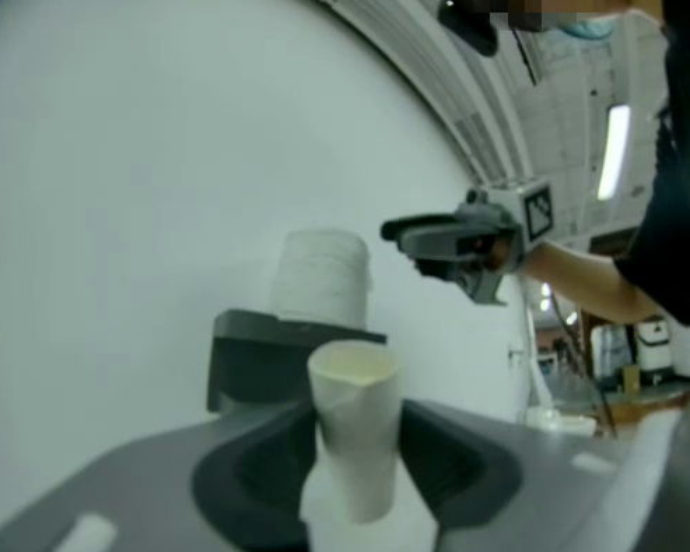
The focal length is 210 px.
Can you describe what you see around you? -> A pale cylinder is right in front of you between dark gripper fingers, and a white roll-like object sits on a dark stand behind it against a plain white wall. On the right, a person in dark clothing reaches in with a grey gripper-like device on their hand. Behind them is a room with a bright ceiling light and some cluttered items.
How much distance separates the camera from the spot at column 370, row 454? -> ~7.5 centimeters
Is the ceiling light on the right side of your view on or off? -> It's on.
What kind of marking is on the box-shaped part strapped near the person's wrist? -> It has a black-and-white square marker pattern on it.
